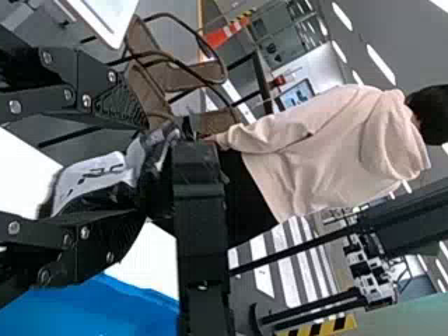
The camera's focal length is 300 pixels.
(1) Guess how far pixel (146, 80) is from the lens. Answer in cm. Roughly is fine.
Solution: It's 166 cm away.
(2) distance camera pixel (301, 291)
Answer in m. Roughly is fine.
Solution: I'd say 3.85 m.
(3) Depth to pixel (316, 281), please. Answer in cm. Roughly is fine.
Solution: Pixel (316, 281) sits about 473 cm away.
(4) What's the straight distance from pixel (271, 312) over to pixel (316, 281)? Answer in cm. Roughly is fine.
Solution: That's roughly 222 cm.
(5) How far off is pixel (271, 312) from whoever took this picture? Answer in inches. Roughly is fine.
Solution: The depth is 111 in.
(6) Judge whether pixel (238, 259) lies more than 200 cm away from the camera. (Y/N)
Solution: Y
